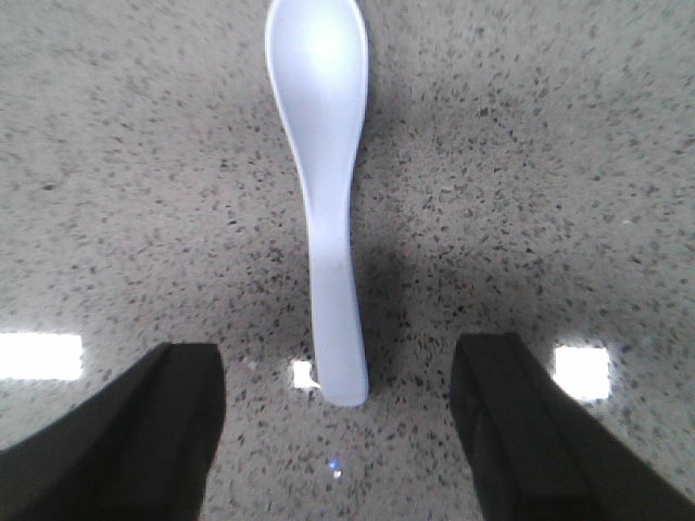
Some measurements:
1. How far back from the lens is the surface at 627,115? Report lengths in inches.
~7.8 in.
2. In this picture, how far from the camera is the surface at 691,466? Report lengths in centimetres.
~18.7 cm.
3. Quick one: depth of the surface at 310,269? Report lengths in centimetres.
~19.9 cm.
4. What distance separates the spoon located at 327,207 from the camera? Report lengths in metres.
~0.197 m.
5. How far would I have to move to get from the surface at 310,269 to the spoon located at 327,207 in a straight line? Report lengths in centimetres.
~2.4 cm.
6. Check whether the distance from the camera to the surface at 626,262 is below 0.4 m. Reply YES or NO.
YES.
